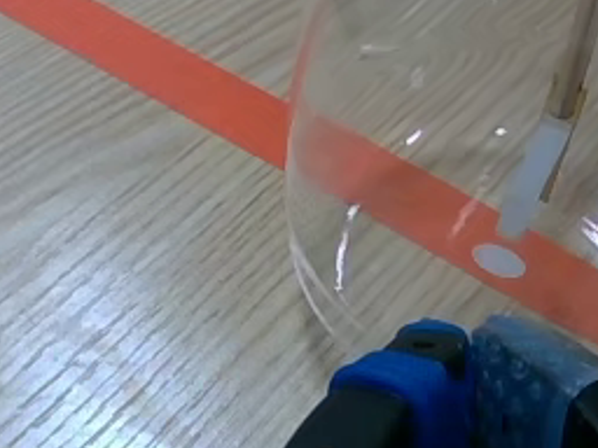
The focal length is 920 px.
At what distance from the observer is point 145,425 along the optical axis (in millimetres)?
168

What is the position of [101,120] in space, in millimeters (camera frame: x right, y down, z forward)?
(-46, -24, 225)

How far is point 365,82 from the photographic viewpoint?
235 mm

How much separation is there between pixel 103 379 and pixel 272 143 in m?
0.074

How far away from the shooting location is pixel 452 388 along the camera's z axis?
0.110 meters

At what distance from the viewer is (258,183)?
0.213m

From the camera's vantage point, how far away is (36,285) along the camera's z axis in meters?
0.190

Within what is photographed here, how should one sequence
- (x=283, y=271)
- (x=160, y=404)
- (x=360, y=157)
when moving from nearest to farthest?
(x=160, y=404), (x=283, y=271), (x=360, y=157)

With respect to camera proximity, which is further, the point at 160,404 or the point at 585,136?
the point at 585,136

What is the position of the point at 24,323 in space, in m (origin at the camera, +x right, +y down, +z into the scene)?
(-0.053, 0.020, 0.183)

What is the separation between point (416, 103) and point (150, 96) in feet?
0.213

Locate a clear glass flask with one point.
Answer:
(578, 73)

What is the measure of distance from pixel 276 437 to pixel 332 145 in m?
0.079

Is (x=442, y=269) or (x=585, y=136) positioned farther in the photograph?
(x=585, y=136)

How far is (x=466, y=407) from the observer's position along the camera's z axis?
0.376 ft

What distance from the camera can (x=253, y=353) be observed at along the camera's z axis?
0.180m

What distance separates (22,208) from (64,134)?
25 millimetres

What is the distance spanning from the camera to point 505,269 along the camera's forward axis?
196mm
